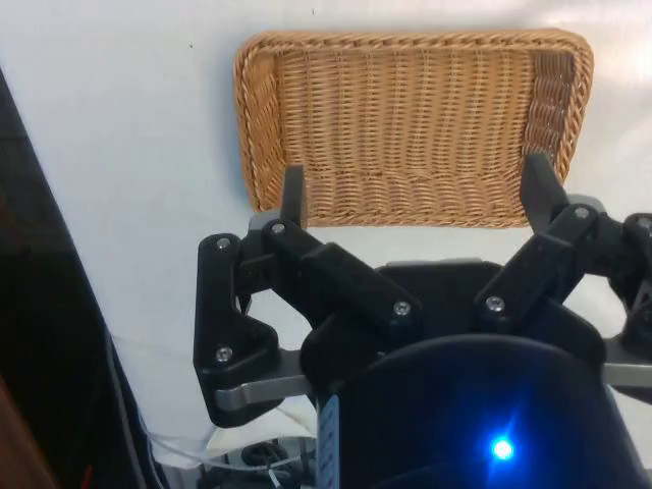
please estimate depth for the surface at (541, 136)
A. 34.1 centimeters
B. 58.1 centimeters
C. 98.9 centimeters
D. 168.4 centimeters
B.

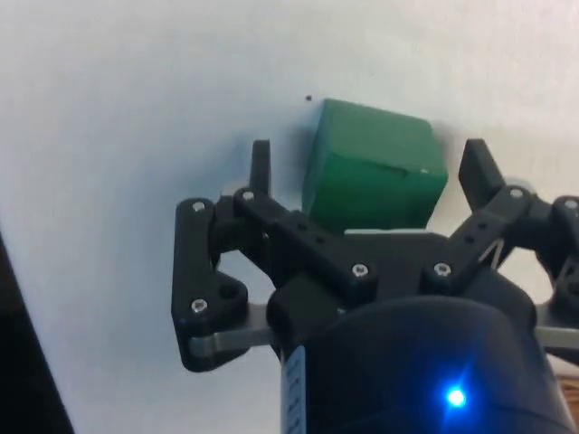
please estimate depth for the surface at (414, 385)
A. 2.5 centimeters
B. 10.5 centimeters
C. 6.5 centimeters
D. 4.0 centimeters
B.

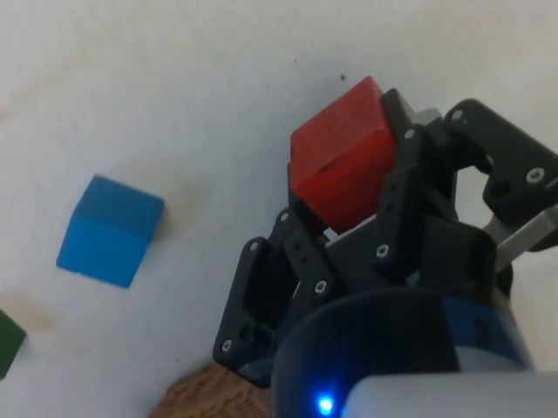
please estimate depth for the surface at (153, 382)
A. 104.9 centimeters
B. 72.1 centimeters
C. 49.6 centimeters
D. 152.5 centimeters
C.

